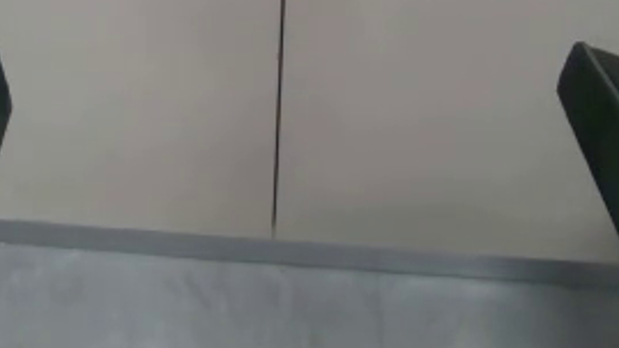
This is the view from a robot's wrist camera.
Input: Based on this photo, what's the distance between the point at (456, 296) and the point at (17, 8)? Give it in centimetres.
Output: 57.8 centimetres.
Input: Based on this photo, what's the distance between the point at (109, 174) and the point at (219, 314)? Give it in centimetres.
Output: 22.2 centimetres.
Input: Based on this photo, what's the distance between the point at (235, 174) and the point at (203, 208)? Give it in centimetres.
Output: 6.3 centimetres.
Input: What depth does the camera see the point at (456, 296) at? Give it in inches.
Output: 34.9 inches.
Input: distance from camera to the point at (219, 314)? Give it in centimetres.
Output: 84.5 centimetres.
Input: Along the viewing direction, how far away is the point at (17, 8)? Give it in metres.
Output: 0.579 metres.
